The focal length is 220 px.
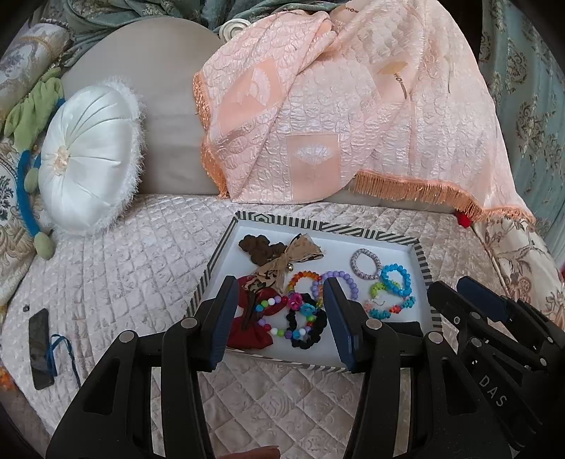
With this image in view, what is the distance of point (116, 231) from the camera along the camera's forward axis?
379 mm

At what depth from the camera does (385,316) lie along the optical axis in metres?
0.258

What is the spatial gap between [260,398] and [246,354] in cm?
5.9

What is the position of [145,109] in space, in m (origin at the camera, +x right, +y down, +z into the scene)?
(-0.307, -0.279, 0.372)

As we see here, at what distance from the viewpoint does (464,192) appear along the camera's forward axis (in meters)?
0.393

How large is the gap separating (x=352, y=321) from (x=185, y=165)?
0.504 metres

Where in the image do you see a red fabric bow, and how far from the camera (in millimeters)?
[247, 330], 238 millimeters

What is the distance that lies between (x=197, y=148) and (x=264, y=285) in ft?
1.135

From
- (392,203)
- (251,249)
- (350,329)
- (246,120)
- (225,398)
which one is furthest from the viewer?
(392,203)

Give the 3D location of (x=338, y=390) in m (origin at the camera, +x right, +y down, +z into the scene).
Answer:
(0.068, 0.185, 0.197)

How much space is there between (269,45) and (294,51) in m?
0.051

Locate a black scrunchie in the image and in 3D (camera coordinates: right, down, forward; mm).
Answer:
(314, 326), at (43, 117, 248)

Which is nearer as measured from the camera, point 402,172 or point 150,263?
point 150,263

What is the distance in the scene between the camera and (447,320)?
0.819ft

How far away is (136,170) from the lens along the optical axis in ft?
1.197

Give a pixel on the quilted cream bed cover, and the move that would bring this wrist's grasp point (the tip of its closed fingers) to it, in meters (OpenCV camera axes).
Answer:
(124, 282), offset (-0.264, 0.052, 0.164)

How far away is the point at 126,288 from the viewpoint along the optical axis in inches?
11.33

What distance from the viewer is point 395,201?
1.477 feet

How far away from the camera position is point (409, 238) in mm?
337

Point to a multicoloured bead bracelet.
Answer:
(283, 317)

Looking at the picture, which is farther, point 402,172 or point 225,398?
point 402,172
